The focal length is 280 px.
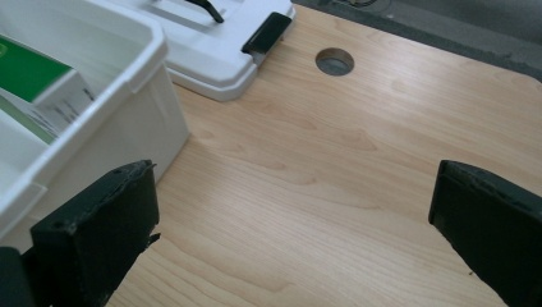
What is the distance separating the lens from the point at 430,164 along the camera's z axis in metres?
0.284

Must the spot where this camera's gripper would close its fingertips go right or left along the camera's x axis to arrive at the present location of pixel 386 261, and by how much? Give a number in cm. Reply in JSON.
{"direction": "right", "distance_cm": 9.2}

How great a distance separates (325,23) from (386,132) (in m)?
0.183

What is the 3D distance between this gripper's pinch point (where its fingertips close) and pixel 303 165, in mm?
171

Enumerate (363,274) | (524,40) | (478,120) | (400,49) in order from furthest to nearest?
(524,40) → (400,49) → (478,120) → (363,274)

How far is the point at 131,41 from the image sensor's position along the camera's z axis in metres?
0.216

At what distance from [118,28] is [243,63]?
130 millimetres

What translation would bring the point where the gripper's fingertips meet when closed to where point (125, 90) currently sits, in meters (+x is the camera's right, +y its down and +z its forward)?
(-0.098, -0.045, 0.058)

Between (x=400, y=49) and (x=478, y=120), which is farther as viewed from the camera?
(x=400, y=49)

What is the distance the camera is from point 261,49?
1.015ft

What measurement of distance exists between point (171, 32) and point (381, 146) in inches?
10.77

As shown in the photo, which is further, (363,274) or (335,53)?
(335,53)

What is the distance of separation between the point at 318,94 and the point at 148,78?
0.644 feet

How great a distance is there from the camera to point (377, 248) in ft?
0.801

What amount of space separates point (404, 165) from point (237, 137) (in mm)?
175

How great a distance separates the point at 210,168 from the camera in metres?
0.278

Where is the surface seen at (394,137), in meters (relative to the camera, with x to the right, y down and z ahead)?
(0.133, -0.017, 0.299)

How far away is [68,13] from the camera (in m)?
0.222

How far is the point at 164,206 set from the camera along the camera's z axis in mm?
259

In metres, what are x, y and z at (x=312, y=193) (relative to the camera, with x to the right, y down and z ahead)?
(0.040, 0.039, 0.267)

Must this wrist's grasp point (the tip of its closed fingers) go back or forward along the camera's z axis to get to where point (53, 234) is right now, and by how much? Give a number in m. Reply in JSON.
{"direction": "back", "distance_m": 0.059}

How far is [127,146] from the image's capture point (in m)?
0.203

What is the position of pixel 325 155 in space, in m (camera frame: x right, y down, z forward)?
(0.056, 0.002, 0.287)

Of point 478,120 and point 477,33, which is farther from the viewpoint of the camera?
point 477,33

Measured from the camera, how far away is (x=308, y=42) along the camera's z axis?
36.5 centimetres

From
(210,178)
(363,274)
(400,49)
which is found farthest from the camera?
(400,49)

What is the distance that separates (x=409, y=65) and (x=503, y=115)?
117 millimetres
